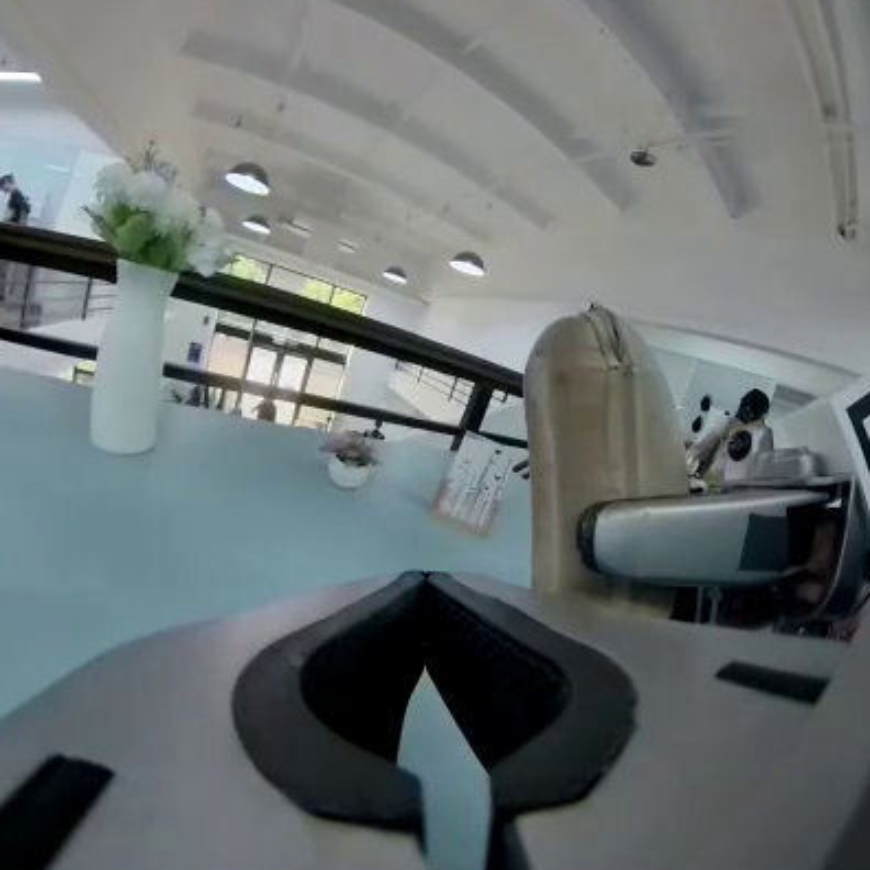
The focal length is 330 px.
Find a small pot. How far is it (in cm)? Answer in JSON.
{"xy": [354, 473], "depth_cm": 47.6}
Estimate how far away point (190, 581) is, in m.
0.226
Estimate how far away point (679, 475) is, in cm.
11.3
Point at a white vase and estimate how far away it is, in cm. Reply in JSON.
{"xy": [128, 378], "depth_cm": 32.4}
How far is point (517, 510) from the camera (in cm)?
63.7
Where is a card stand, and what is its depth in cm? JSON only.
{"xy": [475, 488], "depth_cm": 50.3}
